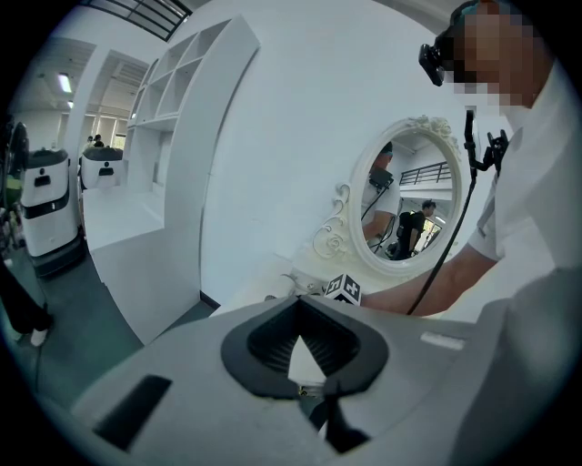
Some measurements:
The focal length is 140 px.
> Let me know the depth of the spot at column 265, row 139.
approx. 57.1 cm
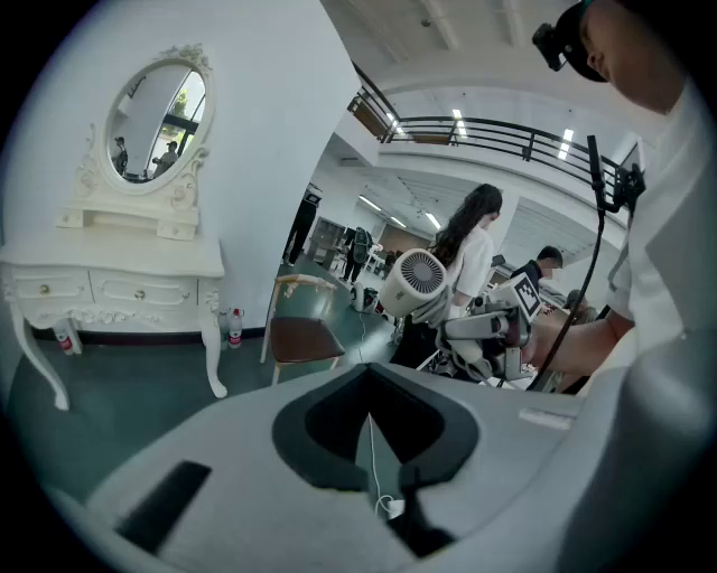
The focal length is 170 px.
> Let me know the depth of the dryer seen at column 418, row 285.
approx. 19.9 cm
